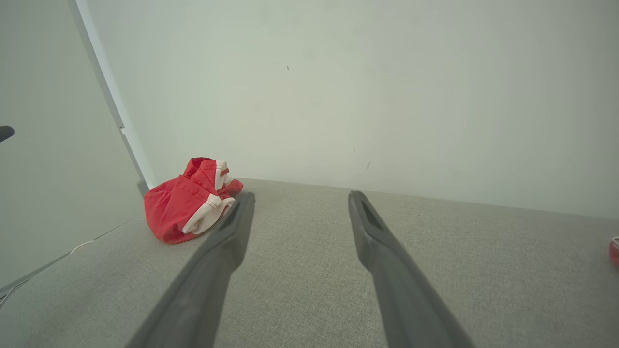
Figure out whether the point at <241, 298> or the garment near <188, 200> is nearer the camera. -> point at <241, 298>
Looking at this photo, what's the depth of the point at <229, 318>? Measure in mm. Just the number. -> 221
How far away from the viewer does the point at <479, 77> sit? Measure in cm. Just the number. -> 38.3
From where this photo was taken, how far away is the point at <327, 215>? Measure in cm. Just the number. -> 35.1
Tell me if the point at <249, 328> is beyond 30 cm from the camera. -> no
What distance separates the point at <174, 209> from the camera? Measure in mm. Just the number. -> 350
